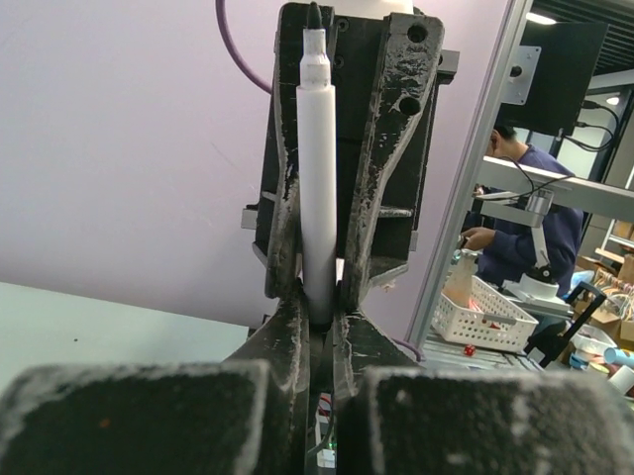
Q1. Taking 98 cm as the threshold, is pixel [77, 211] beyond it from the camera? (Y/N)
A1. N

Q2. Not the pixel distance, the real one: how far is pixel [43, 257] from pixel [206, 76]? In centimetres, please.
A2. 43.8 cm

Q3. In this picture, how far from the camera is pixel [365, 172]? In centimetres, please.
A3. 13.6 cm

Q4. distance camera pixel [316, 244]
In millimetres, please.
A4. 113 mm

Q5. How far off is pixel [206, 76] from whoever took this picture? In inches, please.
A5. 28.4 in

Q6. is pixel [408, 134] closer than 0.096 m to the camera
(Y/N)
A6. N

